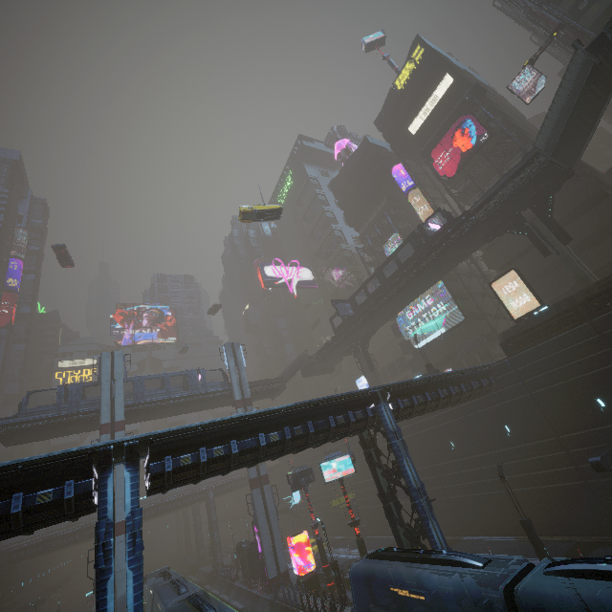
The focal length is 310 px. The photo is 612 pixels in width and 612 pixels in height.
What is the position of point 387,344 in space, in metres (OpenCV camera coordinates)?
(14.69, 6.96, 54.97)

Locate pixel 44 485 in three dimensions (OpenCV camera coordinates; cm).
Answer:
(-897, 615, 1050)

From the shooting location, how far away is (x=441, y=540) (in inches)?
607

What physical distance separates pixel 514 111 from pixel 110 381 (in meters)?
64.3

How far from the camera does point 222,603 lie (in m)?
35.1

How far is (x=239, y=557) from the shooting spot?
39281mm

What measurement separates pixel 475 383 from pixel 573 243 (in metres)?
18.8

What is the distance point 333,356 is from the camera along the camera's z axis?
48406 mm

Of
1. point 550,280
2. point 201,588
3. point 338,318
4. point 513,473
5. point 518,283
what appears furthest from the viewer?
point 338,318

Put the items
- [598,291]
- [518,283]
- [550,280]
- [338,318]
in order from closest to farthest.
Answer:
[598,291]
[550,280]
[518,283]
[338,318]

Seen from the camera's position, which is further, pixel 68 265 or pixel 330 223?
pixel 330 223

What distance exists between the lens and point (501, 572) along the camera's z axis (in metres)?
19.6

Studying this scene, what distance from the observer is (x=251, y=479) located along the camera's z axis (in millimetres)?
34312

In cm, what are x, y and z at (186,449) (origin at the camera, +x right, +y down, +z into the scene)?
(-502, 607, 1290)

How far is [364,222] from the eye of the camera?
5559 centimetres

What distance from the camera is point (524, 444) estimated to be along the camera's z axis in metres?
23.6

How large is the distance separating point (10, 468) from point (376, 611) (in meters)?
14.8

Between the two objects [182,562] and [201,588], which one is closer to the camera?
[201,588]

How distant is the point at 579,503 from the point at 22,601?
73.7m

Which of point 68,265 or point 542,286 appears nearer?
point 542,286

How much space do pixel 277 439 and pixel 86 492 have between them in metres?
7.49

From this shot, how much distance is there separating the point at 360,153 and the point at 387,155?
4.77 m

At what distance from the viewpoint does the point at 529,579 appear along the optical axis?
8570 mm
